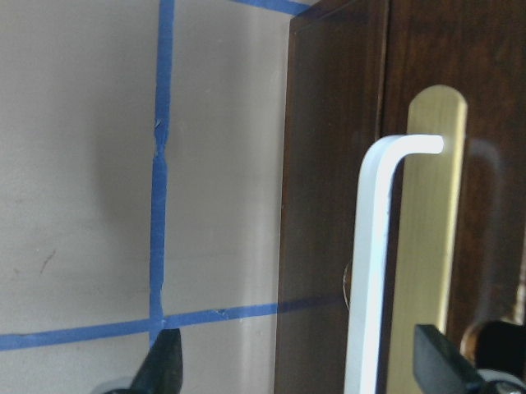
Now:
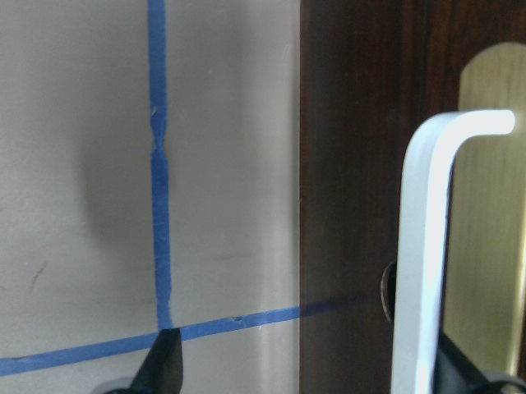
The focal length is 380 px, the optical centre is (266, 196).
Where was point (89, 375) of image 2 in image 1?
[86, 354]
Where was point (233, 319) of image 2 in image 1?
[217, 311]
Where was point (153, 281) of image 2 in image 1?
[148, 272]
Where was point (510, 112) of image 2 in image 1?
[440, 137]
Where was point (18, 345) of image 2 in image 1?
[25, 323]
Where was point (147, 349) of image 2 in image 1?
[139, 334]
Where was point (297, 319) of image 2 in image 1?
[274, 315]
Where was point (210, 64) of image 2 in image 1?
[209, 85]
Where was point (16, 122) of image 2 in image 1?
[39, 126]
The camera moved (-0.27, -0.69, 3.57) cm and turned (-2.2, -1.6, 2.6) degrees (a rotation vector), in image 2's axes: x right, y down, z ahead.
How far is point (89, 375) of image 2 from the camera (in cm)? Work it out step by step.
In image 1: (86, 354)
Lens distortion: small
Corrected for the turn = (86, 354) rotated by (2.2, 1.6, -2.6) degrees = (108, 343)
Shift in y = 343 − 375 = -32 px
Pixels from centre = 343 − 196 = 147 px
Depth = (focal length × move down − pixels from centre × move ahead) ÷ shift = (380 × (-0.69) − 147 × 3.57) ÷ (-32) = (-262.2 − 524.79) ÷ (-32) = -786.99 ÷ (-32) = 24.6 cm
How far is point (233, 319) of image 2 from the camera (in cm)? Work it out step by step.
In image 1: (217, 311)
Lens distortion: small
Corrected for the turn = (217, 311) rotated by (2.2, 1.6, -2.6) degrees = (233, 297)
Shift in y = 297 − 319 = -22 px
Pixels from centre = 297 − 196 = 101 px
Depth = (focal length × move down − pixels from centre × move ahead) ÷ shift = (380 × (-0.69) − 101 × 3.57) ÷ (-22) = (-262.2 − 360.57) ÷ (-22) = -622.77 ÷ (-22) = 28.3 cm
